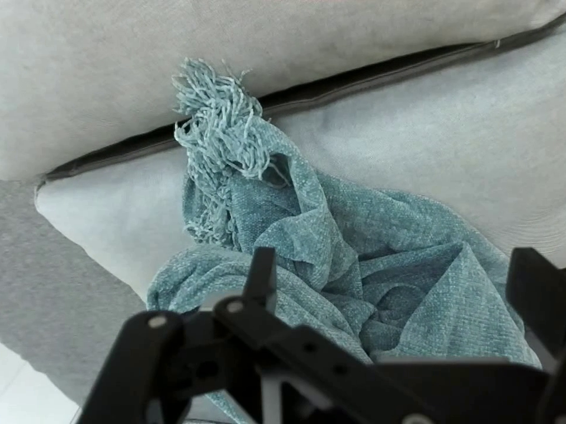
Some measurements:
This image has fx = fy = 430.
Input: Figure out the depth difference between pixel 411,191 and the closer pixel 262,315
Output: It's 31.9 centimetres deeper.
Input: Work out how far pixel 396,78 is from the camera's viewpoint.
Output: Around 42.9 centimetres.
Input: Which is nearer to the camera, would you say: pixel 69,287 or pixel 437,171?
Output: Pixel 437,171, I think.
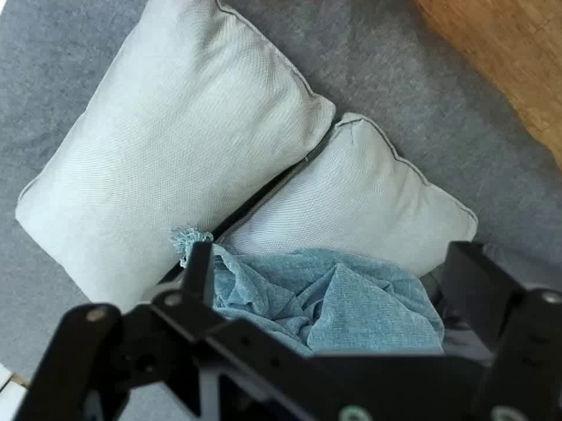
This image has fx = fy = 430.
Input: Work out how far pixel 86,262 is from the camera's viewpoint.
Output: Around 87.2 centimetres.
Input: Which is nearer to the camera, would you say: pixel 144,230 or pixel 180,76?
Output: Pixel 180,76, I think.
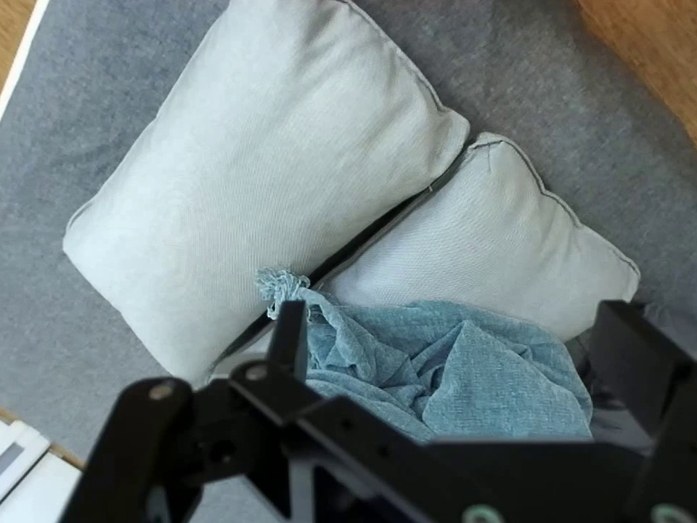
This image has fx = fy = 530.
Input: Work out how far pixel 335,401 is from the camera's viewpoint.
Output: Around 9.9 centimetres.
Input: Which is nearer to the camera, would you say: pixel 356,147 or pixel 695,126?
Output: Pixel 356,147, I think.
